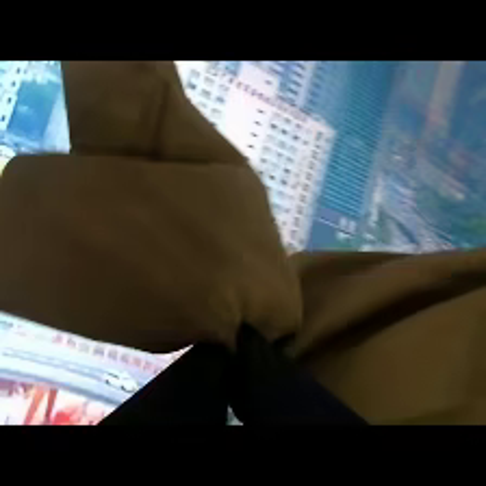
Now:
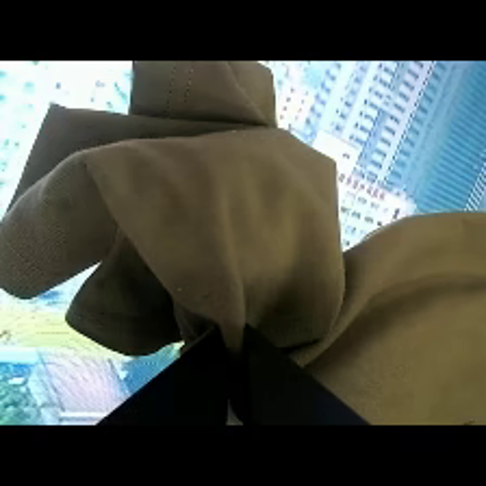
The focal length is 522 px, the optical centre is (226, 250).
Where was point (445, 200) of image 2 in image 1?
[353, 117]
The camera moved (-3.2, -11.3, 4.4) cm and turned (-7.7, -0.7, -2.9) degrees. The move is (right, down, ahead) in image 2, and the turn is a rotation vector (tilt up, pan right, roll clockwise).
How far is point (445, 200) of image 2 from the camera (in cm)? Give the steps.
In image 1: (353, 117)
Lens distortion: small
Without the rotation = (353, 117) rotated by (7.7, 0.7, 2.9) degrees = (374, 46)
Disparity in y = 46 − 200 = -154 px
Pixels from centre = 46 − 250 = -204 px
Depth = (focal length × move down − pixels from centre × move ahead) ÷ disparity = (522 × (-11.3) − (-204) × 4.4) ÷ (-154) = (-5898.6 − (-897.6)) ÷ (-154) = -5001 ÷ (-154) = 32.5 cm
